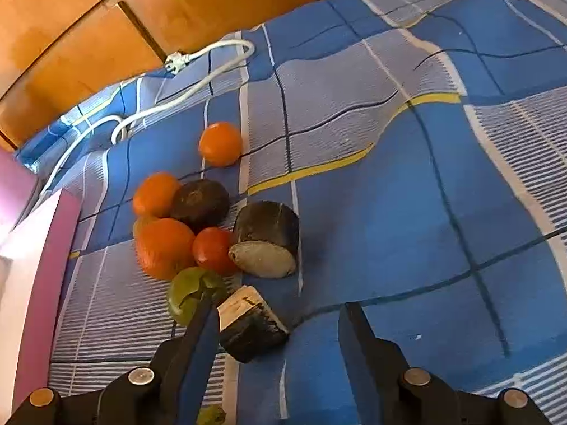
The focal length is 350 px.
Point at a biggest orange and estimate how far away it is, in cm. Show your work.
Pixel: (165, 241)
Endpoints: (164, 218), (164, 279)
Span in the image = 279 - 218 = 61 px
Real span ≈ 3.8 cm
Depth = focal length · real span / span in the image = 350 · 3.8 / 61 = 21.8 cm
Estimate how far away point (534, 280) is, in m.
0.117
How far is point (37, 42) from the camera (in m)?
0.408
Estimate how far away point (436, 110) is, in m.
0.186
